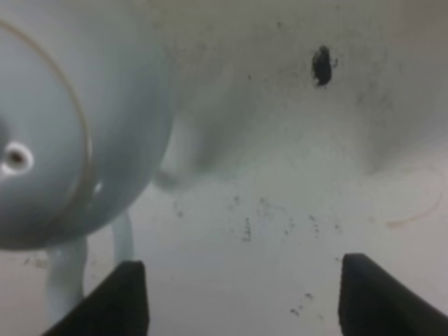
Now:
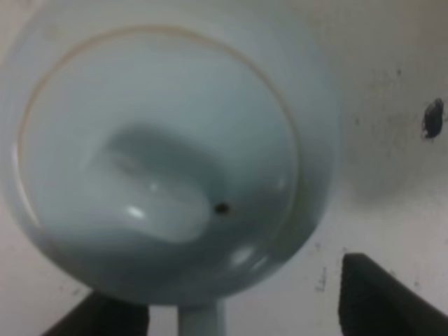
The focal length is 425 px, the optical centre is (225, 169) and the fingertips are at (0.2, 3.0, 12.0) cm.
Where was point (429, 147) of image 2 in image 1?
[323, 92]
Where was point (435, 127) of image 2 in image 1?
[324, 74]
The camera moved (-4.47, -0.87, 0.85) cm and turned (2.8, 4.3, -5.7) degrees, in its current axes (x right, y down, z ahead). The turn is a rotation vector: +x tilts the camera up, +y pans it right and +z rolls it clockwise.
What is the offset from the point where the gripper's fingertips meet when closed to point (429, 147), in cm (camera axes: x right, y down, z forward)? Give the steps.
In image 1: (323, 92)
Lens distortion: small
With the camera's turn undone = (323, 92) rotated by (-2.8, -4.3, 5.7) degrees = (295, 123)
Disparity in x = 295 - 429 = -134 px
Pixels from centre = 295 - 225 = 70 px
Depth = (focal length · move right - pixels from centre · move ahead) / disparity = (425 · (-4.47) - 70 · 0.85) / (-134) = (-1899.75 - 59.5) / (-134) = -1959.25 / (-134) = 14.6 cm
Right of the camera = (x - centre x) · depth / focal length = (429 - 225) · 14.6 / 425 = 7.0 cm
Down from the camera = (y - centre y) · depth / focal length = (147 - 169) · 14.6 / 425 = -0.8 cm
From the fingertips = (right, down, depth) - fingertips = (7.0, -0.8, 14.6) - (0.2, 3.0, 12.0) = (6.8, -3.8, 2.6) cm
Would the fingertips close on that exact spot? no
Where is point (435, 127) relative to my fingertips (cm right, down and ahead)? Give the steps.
In image 1: (324, 74)
Lens distortion: small
With the camera's turn undone = (324, 74) rotated by (-2.8, -4.3, 5.7) degrees = (298, 105)
Disparity in x = 298 - 435 = -137 px
Pixels from centre = 298 - 225 = 73 px
Depth = (focal length · move right - pixels from centre · move ahead) / disparity = (425 · (-4.47) - 73 · 0.85) / (-137) = (-1899.75 - 62.05) / (-137) = -1961.8 / (-137) = 14.3 cm
Right of the camera ≈ 6.9 cm
Down from the camera ≈ -1.4 cm
From the fingertips = (right, down, depth) - fingertips = (6.9, -1.4, 14.3) - (0.2, 3.0, 12.0) = (6.7, -4.4, 2.3) cm
Would the fingertips close on that exact spot? no
